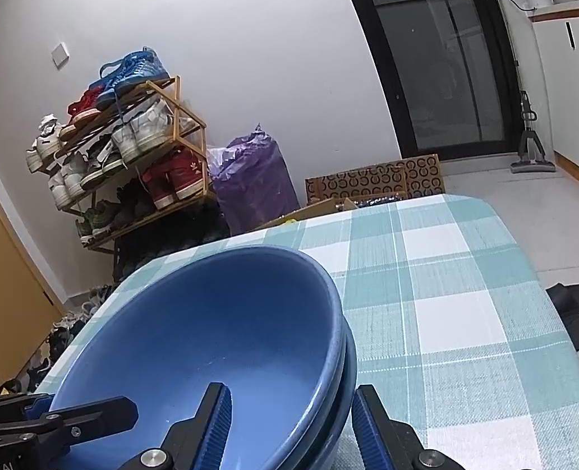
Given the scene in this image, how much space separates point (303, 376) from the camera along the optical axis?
0.539 ft

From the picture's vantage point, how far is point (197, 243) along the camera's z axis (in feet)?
4.038

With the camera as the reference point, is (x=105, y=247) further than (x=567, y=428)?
Yes

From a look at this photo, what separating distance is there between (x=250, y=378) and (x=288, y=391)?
31 millimetres

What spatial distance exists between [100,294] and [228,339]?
1682 mm

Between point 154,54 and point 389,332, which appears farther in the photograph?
point 154,54

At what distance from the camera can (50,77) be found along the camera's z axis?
124.7cm

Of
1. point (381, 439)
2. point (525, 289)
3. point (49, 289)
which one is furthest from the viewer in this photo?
point (49, 289)

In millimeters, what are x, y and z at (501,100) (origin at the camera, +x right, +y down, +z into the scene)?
(1127, -804, 1524)

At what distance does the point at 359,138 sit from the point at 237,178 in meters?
0.482

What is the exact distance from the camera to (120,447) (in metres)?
0.149

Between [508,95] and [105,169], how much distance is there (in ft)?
6.313

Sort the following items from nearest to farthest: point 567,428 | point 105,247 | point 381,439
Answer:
point 381,439
point 567,428
point 105,247

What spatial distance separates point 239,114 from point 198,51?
0.983ft

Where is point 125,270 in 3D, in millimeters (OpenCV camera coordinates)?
(-696, 124, 1343)

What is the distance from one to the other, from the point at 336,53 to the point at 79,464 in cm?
122.0

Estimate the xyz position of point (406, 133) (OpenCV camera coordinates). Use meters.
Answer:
(0.624, -0.574, 1.751)

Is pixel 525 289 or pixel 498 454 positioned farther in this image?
pixel 525 289

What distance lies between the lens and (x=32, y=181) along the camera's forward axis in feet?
5.161

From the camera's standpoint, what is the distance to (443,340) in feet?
0.850

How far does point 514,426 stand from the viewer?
16.5cm

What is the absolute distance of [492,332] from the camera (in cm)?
24.6

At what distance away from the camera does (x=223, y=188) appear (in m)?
1.019
